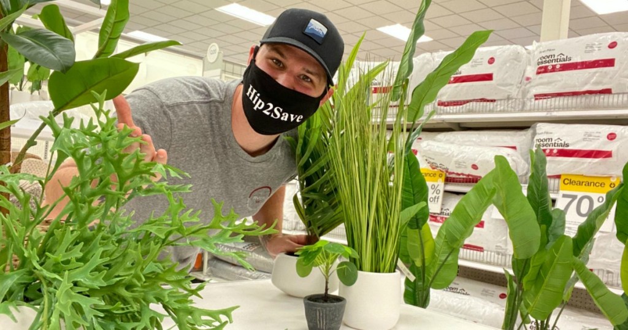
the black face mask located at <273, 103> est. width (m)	0.17
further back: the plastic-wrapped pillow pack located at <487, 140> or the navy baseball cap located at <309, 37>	plastic-wrapped pillow pack
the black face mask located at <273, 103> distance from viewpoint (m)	1.46
